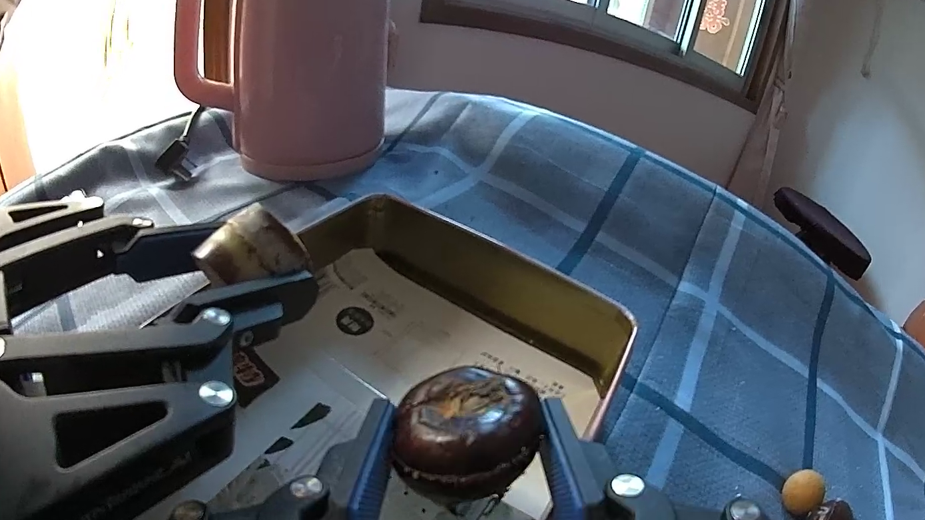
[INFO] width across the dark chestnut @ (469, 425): 0.04 meters.
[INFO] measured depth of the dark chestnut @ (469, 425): 0.10 meters.
